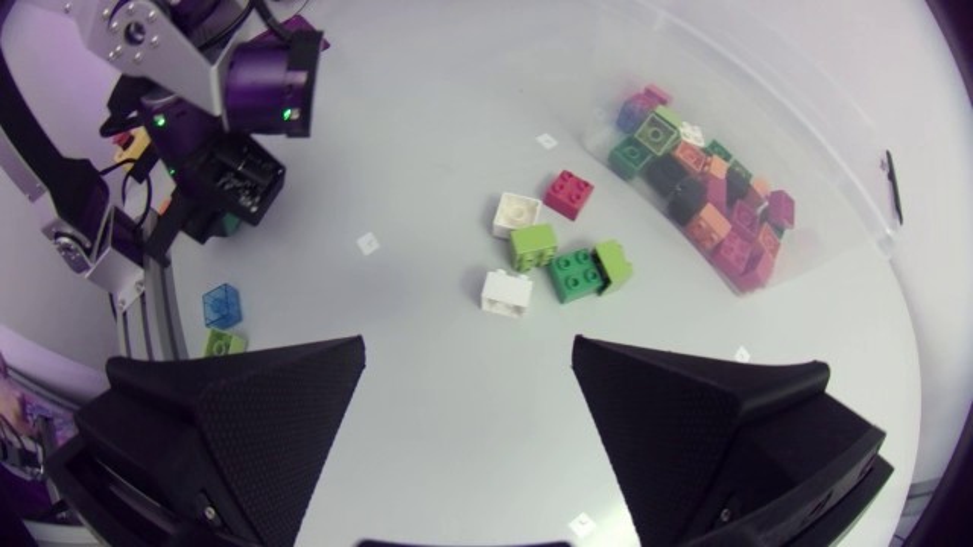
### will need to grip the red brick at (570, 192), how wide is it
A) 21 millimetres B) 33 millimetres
B)

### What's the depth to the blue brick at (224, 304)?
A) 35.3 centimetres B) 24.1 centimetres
B)

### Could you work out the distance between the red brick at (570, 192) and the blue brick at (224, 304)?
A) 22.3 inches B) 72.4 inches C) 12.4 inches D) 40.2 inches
C)

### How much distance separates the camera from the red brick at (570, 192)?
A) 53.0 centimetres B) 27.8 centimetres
B)

